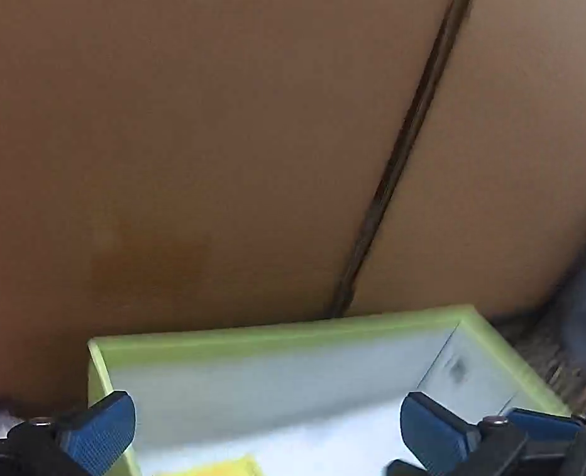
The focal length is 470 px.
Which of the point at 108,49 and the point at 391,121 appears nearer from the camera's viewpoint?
the point at 108,49

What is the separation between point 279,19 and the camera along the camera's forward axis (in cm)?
19.7

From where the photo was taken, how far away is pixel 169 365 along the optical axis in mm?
233

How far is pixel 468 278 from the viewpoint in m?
0.386

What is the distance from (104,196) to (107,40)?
70mm

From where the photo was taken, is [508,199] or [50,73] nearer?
[50,73]

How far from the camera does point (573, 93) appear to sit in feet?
1.086

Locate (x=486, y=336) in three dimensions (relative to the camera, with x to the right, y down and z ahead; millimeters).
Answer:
(146, 71, 323)

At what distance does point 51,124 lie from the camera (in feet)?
0.551

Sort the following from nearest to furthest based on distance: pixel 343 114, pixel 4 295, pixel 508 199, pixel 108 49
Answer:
1. pixel 108 49
2. pixel 4 295
3. pixel 343 114
4. pixel 508 199

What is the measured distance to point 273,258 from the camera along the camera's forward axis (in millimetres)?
273

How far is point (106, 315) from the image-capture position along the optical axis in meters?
0.229

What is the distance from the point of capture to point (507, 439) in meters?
0.084

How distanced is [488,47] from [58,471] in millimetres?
303

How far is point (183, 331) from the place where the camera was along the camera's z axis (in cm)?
26.4

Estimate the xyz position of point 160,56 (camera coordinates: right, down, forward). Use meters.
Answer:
(-0.054, -0.077, 0.179)

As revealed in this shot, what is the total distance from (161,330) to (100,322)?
0.126 ft

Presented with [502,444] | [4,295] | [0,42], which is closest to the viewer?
[502,444]

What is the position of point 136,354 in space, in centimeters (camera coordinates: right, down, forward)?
(-7.9, 5.8, 22.1)

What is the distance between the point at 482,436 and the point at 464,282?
31.4 cm

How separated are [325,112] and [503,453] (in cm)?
19.5

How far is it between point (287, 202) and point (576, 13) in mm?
278

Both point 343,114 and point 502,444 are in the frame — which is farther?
point 343,114
